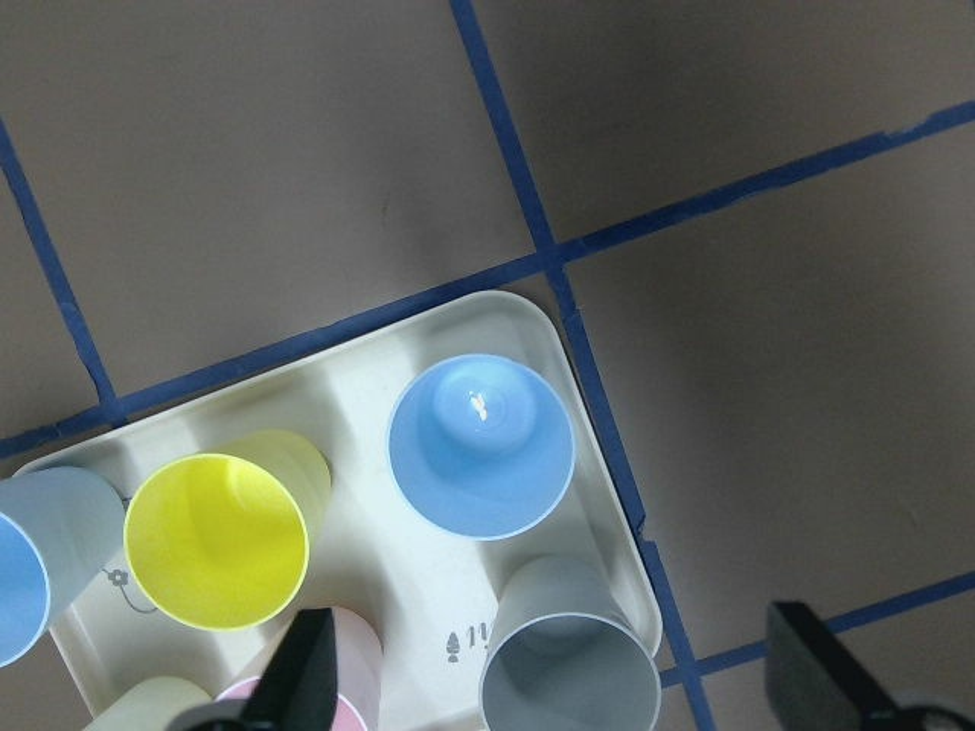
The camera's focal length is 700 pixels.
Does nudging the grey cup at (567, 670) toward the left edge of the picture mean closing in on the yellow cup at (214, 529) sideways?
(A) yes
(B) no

A

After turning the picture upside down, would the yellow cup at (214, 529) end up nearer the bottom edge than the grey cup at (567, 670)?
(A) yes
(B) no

A

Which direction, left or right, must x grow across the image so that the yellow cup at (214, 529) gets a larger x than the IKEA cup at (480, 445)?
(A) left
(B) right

A

